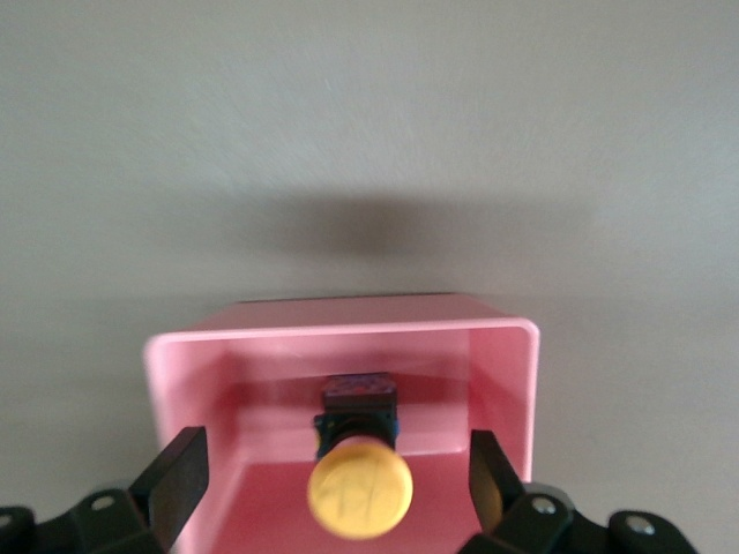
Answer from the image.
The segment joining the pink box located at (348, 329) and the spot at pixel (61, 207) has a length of 0.166 metres.
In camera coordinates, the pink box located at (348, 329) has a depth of 0.173 metres.
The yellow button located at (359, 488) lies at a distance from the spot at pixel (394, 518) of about 0.018 metres.
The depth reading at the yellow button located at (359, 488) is 0.164 metres.
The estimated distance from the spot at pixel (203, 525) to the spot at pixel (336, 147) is 0.186 metres.
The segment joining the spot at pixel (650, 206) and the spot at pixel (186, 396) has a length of 0.248 metres.
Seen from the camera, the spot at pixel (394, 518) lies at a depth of 0.166 metres.
